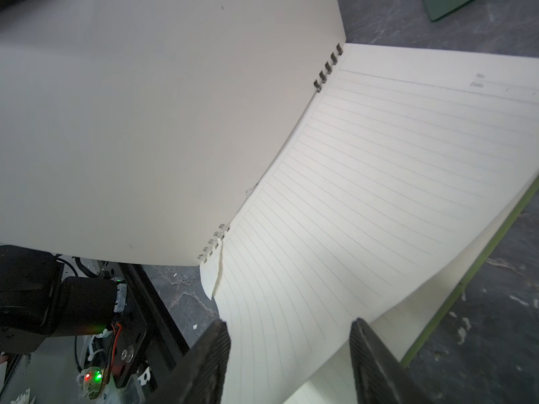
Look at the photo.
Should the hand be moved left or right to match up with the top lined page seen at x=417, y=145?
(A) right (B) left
A
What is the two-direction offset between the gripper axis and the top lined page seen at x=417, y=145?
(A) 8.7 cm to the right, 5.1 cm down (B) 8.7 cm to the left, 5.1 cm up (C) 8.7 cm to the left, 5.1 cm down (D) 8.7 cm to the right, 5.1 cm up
D
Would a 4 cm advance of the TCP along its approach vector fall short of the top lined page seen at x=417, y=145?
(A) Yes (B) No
A
